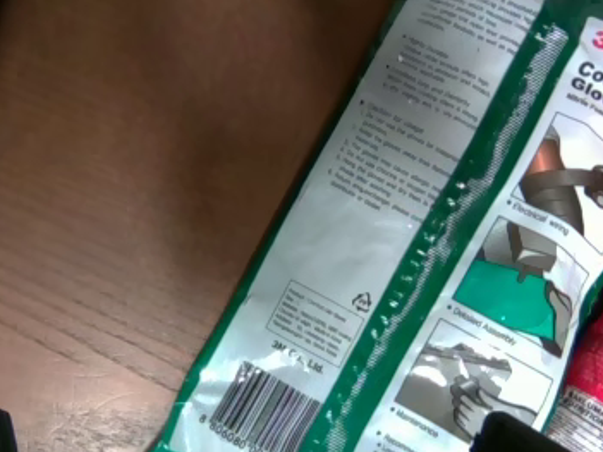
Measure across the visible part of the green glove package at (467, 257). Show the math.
Physical size ≈ 12.6 cm
Opposite edges: (308, 169), (581, 321)
Size in pixels = √((581 - 308)² + (321 - 169)²) = 312 px
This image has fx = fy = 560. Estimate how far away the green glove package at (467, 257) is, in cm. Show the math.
Distance from the camera = focal length × physical size / size in pixels = 560 × 12.6 / 312 = 22.6 cm
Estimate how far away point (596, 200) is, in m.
0.221
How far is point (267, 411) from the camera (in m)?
0.223
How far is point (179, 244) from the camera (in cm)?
23.4
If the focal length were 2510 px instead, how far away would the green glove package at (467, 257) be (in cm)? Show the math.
Distance from the camera = focal length × physical size / size in pixels = 2510 × 12.6 / 312 = 101.4 cm
